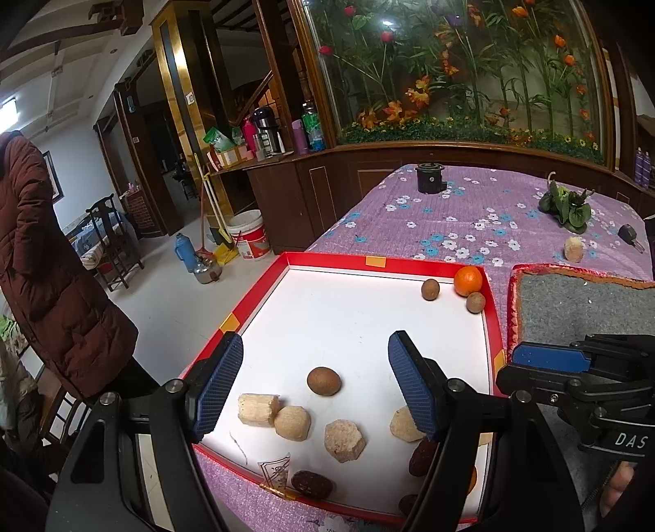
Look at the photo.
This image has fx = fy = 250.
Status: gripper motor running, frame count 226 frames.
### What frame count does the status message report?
226 frames

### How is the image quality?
The picture is bright and fairly sharp, with wide-angle distortion toward the edges.

### How far is the spot at 379,354 from me, looking through this camera? [inches]
approx. 8 inches

### Depth estimate for the red tray at pixel 262,295, please. [inches]
approx. 12 inches

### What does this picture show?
A gripper with blue pads reaches over a red-edged white board holding small brown and tan food-like items and an orange fruit, on a purple flowered tablecloth in a room with a person in a long brown coat.

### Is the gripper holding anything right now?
No, the blue-padded gripper jaws in front are open with nothing held between them.

### Which sits further from the lens, the small brown fruit at pixel 323,380 or the spot at 456,303?
the spot at 456,303

